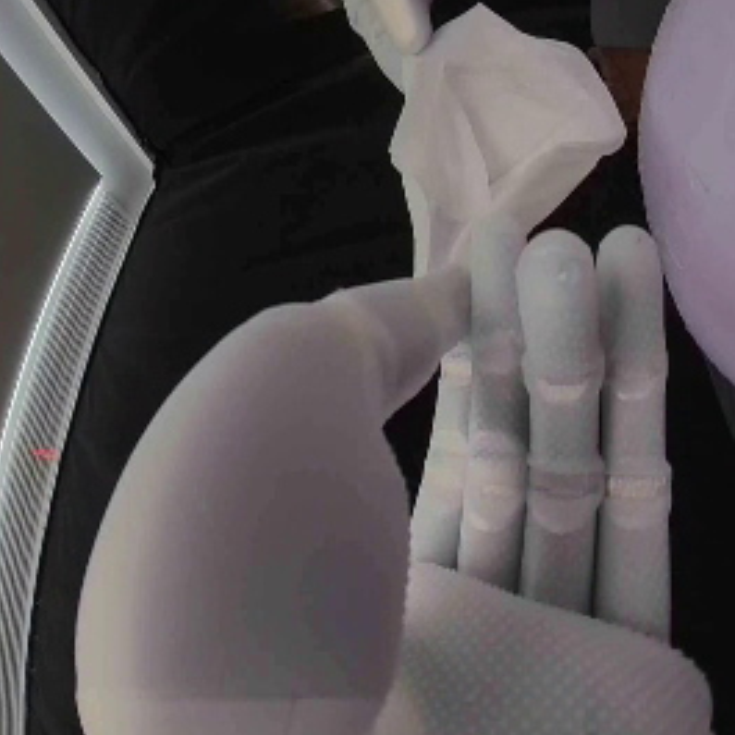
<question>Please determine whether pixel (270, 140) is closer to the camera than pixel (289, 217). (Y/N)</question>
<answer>N</answer>
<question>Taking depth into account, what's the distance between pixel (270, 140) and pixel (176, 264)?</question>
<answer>Best guess: 47.0 centimeters.</answer>
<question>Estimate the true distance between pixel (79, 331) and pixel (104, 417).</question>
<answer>Best guess: 33.5 centimeters.</answer>
